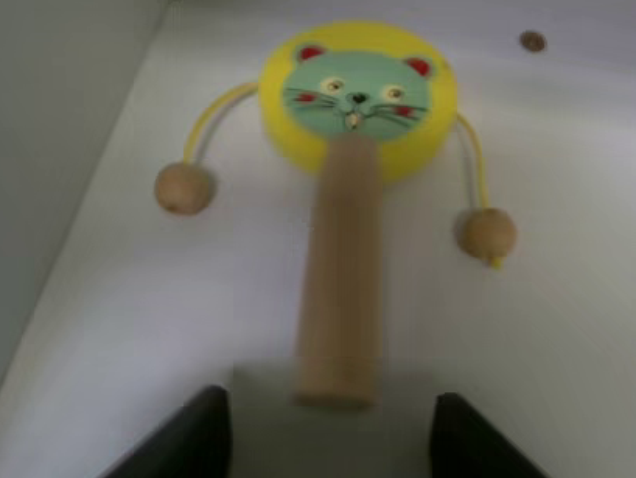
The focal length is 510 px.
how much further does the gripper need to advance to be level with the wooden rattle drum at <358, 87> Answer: 0.095 metres
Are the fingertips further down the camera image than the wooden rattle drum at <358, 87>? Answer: yes
